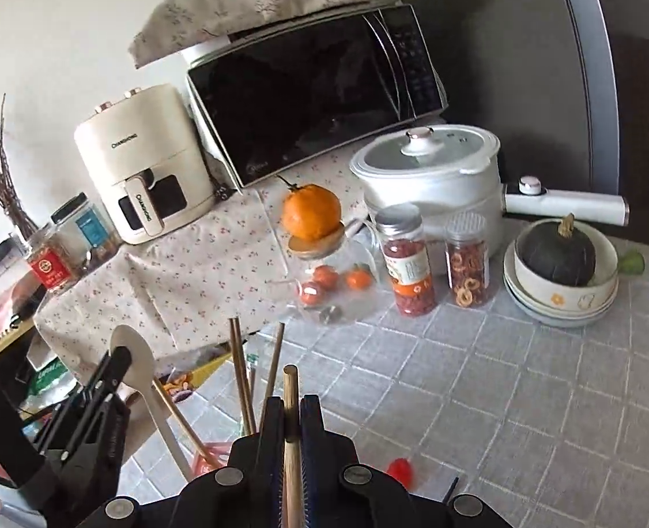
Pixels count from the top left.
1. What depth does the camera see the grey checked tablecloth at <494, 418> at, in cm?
Seen from the camera, the grey checked tablecloth at <494, 418> lies at a depth of 32.0 centimeters.
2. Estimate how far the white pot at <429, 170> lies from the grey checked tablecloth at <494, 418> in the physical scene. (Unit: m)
The estimated distance from the white pot at <429, 170> to the grey checked tablecloth at <494, 418> is 0.302 meters.
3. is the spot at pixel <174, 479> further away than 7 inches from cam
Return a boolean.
true
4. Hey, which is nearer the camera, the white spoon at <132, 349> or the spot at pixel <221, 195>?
Of the white spoon at <132, 349> and the spot at pixel <221, 195>, nearest the camera position is the white spoon at <132, 349>.
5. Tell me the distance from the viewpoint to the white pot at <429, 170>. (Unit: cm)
The white pot at <429, 170> lies at roughly 43.0 centimeters from the camera.
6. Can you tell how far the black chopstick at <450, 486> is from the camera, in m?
The black chopstick at <450, 486> has a depth from the camera of 0.276 meters.
